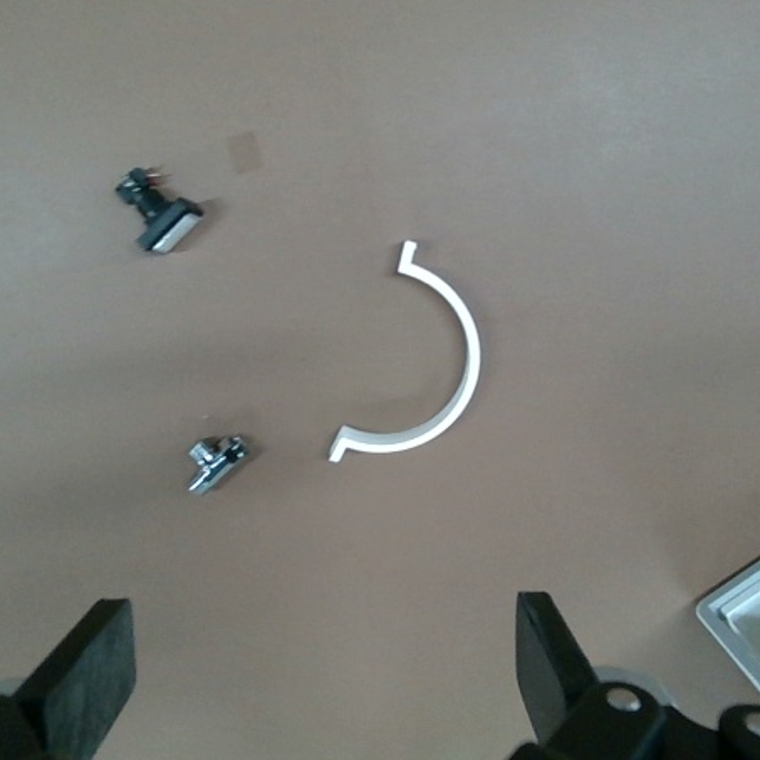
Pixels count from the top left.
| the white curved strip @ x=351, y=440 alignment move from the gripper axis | Left: 0.2 in, down: 1.4 in. |
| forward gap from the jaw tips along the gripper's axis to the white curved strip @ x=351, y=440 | 15.1 in. |
